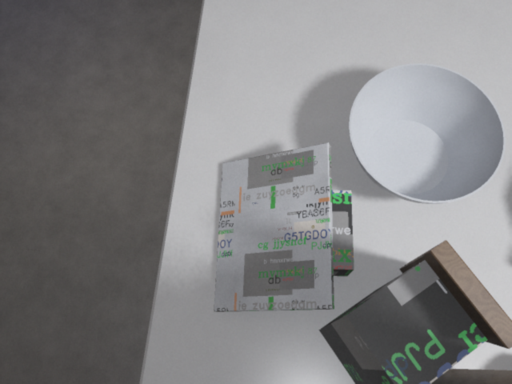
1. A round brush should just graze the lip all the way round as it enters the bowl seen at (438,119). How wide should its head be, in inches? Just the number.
3.6
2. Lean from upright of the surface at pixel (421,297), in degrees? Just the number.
90
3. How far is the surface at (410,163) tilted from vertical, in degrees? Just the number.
90
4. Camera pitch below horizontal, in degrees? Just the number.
70
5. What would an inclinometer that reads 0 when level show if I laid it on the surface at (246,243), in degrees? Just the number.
29
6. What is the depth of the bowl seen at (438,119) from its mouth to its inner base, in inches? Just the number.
1.6
